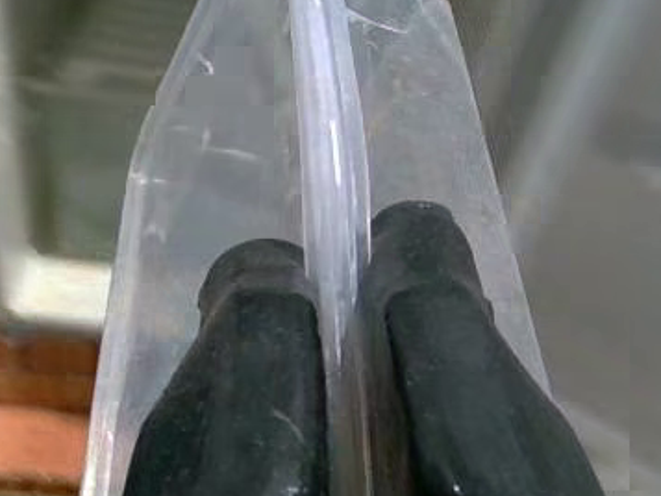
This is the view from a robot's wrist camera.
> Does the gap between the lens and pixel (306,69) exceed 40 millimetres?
Yes.
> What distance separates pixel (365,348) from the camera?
Around 76 millimetres.
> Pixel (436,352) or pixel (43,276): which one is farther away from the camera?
Pixel (43,276).
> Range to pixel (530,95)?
Around 478 millimetres.
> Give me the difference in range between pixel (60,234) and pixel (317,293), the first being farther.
Around 668 millimetres.
